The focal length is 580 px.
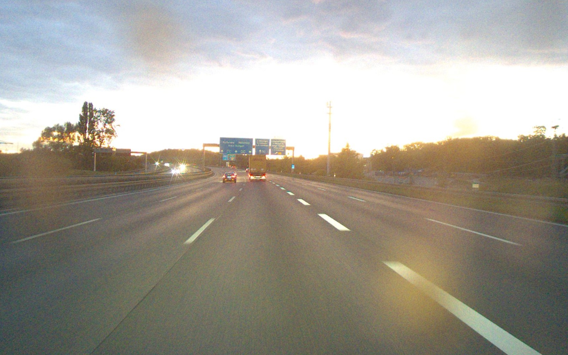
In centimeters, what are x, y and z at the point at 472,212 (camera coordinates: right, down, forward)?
(716, 126, 2201)

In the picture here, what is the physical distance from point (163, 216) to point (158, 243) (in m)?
7.67

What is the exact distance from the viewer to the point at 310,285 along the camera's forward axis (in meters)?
7.74

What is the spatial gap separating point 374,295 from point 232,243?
18.8ft

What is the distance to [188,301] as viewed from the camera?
673 cm

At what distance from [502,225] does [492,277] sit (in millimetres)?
8913

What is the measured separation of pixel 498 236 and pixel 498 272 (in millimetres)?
5389

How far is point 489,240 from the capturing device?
1305 centimetres

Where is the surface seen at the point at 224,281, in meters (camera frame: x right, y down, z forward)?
(-0.82, 1.37, 7.95)

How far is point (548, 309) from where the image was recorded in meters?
6.57

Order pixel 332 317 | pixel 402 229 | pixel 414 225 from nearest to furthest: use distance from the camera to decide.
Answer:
pixel 332 317
pixel 402 229
pixel 414 225

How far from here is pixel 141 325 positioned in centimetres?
564

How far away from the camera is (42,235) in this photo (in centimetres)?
1373

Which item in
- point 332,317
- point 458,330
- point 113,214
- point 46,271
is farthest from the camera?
point 113,214

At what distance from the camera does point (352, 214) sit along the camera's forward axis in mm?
20611

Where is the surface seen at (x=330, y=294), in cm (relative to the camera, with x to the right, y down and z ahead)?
(58, 140, 725)

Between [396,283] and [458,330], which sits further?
[396,283]

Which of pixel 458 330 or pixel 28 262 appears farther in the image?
pixel 28 262

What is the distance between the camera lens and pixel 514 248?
38.7 ft

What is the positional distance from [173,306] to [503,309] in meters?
3.70

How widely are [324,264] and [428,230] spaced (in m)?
6.38

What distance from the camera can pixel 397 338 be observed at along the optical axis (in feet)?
17.7

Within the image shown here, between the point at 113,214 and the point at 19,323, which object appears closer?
the point at 19,323
